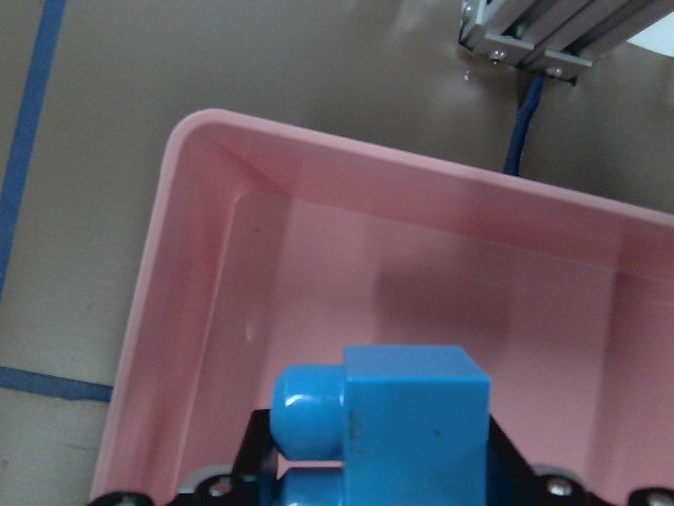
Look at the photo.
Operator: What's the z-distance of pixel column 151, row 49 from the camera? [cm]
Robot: 24.8 cm, roughly.
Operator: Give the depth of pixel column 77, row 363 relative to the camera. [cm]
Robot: It's roughly 24.5 cm from the lens.
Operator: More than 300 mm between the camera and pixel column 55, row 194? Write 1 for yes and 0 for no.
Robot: 0
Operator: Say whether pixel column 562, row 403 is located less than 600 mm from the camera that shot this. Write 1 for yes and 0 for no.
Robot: 1
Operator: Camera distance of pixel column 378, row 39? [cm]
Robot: That's 25.8 cm.
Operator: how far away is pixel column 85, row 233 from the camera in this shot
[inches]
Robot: I'd say 9.7 in.
